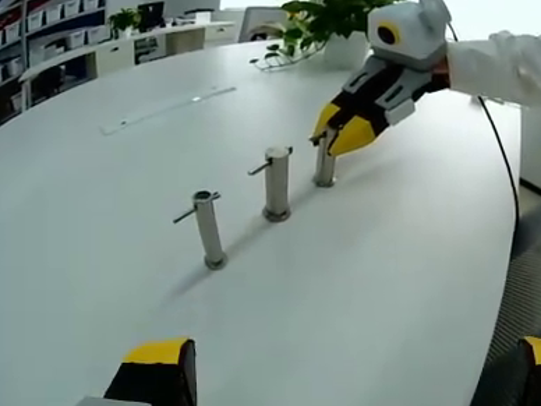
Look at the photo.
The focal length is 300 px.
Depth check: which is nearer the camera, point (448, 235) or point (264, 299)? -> Point (264, 299)
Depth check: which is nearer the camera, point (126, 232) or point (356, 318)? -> Point (356, 318)
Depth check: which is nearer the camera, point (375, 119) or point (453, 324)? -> Point (453, 324)
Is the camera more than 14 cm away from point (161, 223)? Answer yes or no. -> Yes
